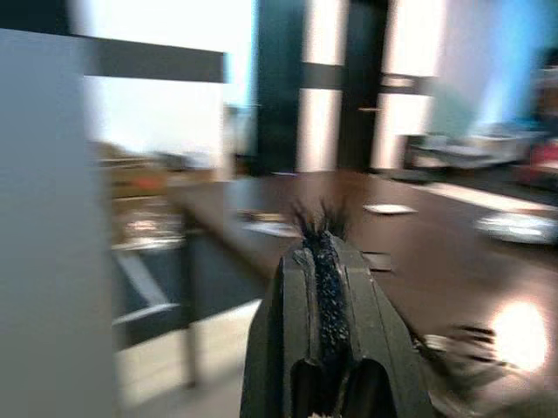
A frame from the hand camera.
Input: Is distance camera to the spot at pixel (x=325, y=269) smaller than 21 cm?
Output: yes
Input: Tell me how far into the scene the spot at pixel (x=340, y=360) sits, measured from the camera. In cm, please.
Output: Estimated at 7.1 cm.
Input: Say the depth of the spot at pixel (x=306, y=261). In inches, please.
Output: About 3.6 in from the camera.
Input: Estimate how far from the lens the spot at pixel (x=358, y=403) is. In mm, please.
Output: I'd estimate 69 mm.
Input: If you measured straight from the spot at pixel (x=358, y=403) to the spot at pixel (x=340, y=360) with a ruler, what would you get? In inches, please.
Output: My estimate is 0.3 in.
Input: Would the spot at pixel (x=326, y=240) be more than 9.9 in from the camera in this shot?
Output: no
